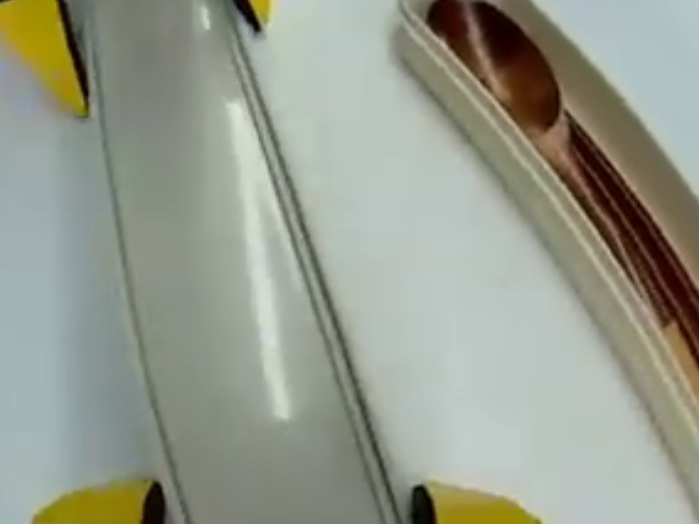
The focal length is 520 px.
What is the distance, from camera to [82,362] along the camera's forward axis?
0.419 feet

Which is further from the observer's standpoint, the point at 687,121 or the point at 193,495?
the point at 687,121

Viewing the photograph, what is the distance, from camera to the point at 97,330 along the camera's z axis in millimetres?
131

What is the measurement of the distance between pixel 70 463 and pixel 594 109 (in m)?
0.198

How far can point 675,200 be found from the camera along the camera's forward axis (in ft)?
0.491

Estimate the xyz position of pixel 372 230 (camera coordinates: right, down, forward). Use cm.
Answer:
(0.7, -0.9, 15.2)

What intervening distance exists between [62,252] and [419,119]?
12.1 centimetres

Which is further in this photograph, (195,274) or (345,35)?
(345,35)

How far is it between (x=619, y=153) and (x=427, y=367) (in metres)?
0.099

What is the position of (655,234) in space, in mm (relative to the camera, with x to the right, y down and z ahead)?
(103, -9, 153)

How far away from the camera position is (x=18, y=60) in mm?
162

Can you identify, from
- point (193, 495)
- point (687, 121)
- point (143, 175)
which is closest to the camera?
point (193, 495)

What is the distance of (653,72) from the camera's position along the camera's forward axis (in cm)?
19.9

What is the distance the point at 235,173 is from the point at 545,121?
10.2 cm

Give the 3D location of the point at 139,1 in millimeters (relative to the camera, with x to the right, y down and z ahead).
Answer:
(-74, -96, 161)

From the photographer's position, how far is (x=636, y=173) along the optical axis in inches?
6.21

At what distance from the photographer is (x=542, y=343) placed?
0.479ft

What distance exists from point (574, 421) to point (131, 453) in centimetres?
12.5

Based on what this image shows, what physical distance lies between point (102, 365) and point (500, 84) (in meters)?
0.150

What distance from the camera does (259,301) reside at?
0.422ft

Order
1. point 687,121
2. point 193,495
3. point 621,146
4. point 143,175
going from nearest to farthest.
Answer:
point 193,495 → point 143,175 → point 621,146 → point 687,121

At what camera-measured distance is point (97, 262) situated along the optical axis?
0.138 meters

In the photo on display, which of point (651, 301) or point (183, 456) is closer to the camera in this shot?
point (183, 456)
